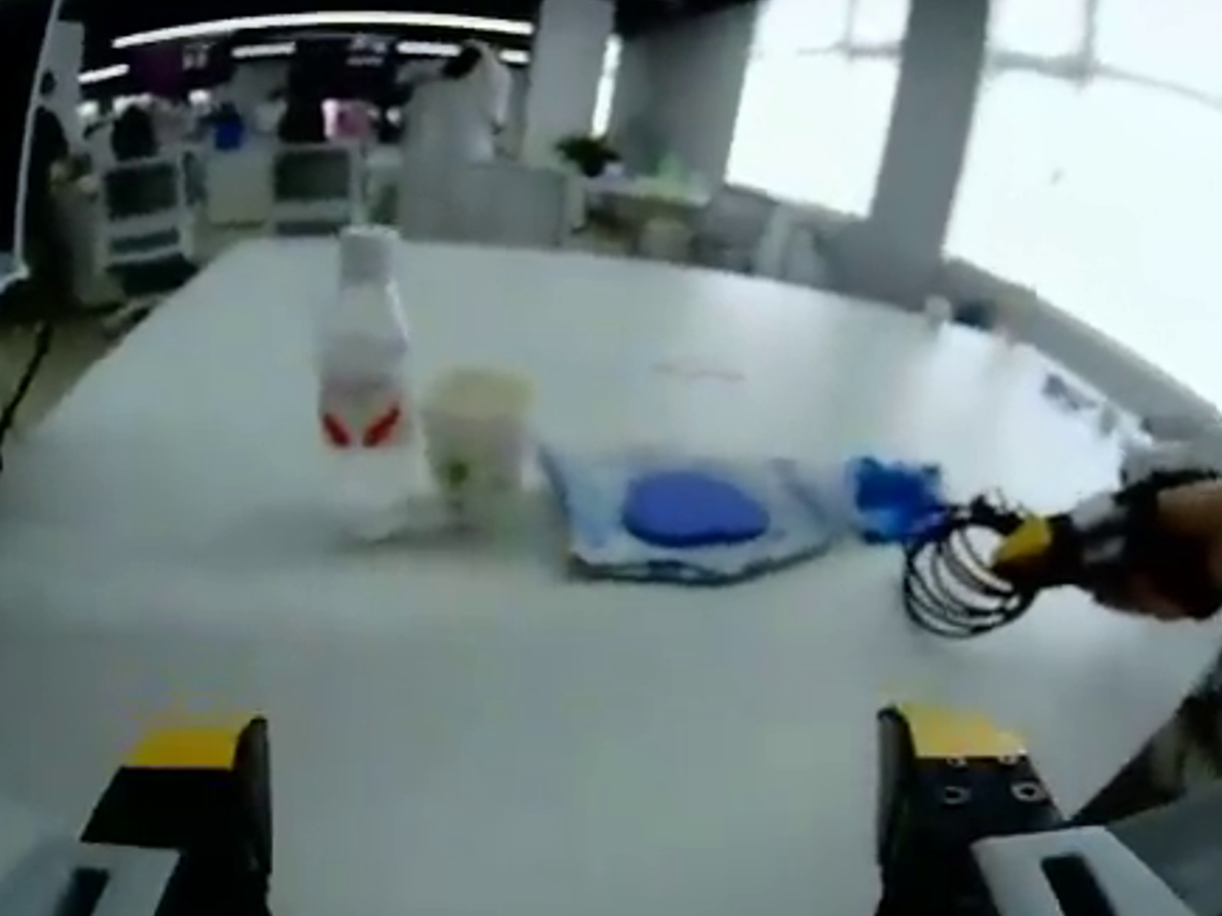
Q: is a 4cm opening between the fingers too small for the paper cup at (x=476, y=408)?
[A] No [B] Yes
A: B
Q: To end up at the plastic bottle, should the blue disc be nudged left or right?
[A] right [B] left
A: B
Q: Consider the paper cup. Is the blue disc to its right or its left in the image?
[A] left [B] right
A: B
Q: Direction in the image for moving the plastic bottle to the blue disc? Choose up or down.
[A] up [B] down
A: B
